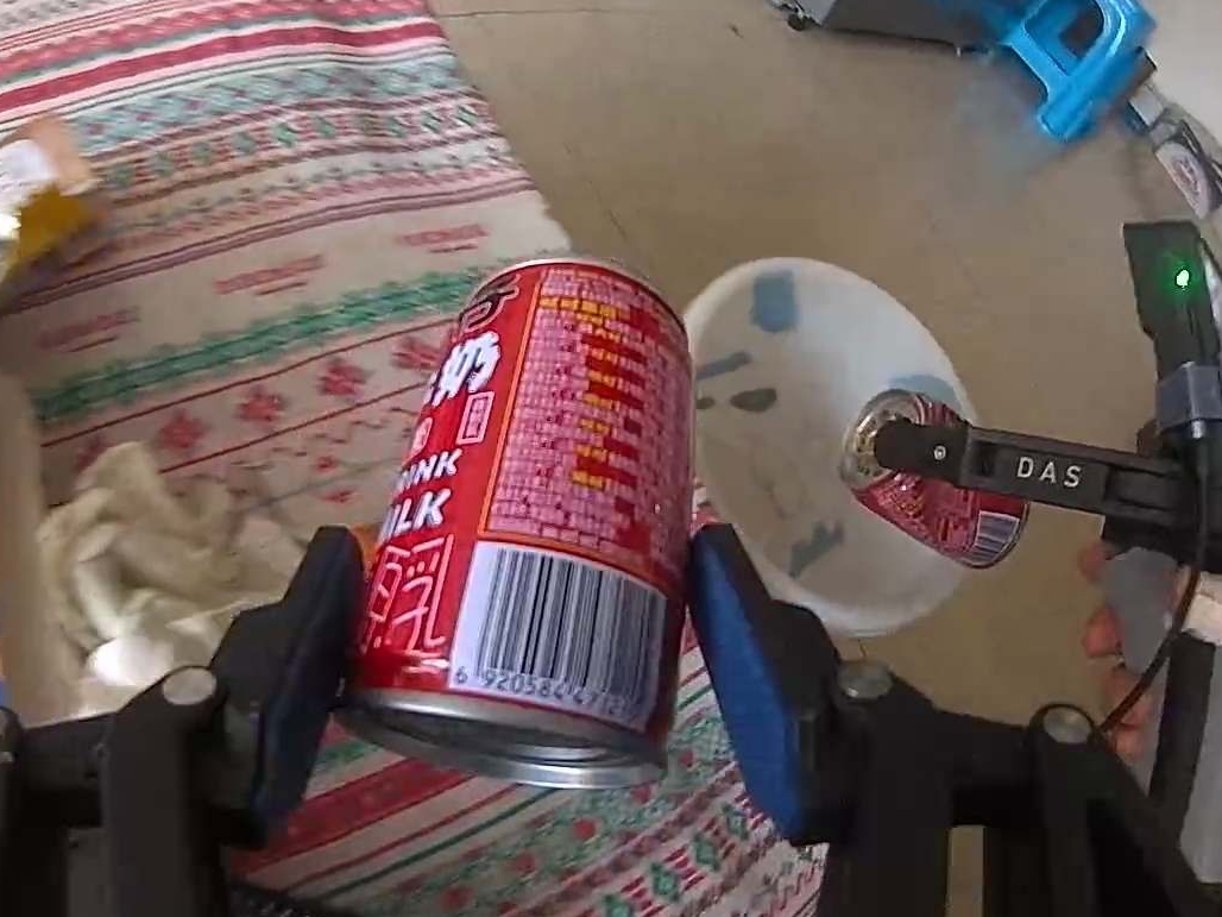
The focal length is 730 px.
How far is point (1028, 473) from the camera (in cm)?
17.9
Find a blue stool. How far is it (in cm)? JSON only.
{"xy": [1078, 85], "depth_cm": 135.2}
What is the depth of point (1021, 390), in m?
0.876
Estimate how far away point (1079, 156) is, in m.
1.490
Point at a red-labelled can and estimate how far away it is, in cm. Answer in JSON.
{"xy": [517, 648], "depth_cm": 8.4}
